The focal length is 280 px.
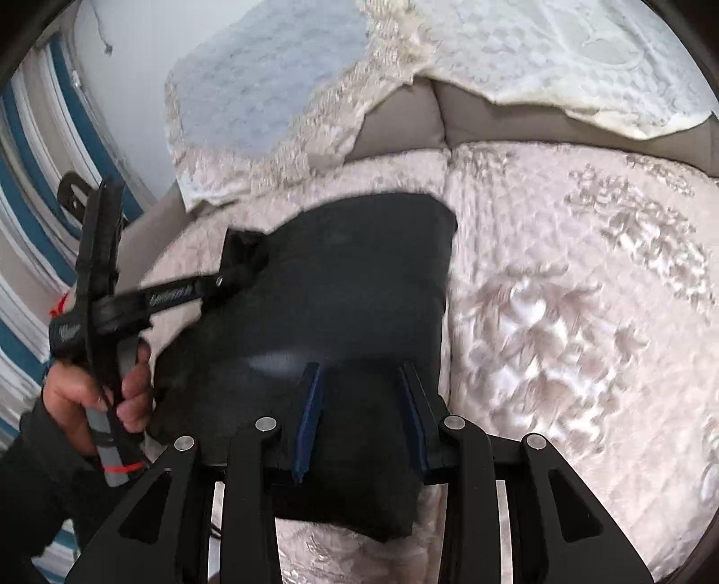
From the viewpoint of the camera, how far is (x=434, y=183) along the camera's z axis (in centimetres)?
36.7

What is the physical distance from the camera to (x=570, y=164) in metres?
0.275

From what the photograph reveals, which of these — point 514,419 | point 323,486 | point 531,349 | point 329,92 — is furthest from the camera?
point 329,92

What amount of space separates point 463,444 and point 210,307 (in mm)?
205

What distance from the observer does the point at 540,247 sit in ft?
0.676

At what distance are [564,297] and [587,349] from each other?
0.048 meters

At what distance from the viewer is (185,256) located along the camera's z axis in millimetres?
479

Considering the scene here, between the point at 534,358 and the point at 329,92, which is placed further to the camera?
the point at 329,92

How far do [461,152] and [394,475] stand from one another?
1.573 feet

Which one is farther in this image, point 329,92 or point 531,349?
point 329,92

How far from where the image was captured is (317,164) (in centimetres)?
49.0

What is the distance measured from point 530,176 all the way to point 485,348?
0.270m

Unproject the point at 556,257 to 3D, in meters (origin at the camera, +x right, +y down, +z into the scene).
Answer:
(0.170, -0.038, 0.191)

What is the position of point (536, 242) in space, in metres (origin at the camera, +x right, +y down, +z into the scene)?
(0.165, -0.054, 0.212)

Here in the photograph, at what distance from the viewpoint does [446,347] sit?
0.184m

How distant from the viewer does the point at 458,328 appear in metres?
0.191

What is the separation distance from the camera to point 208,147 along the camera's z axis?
1.756 feet
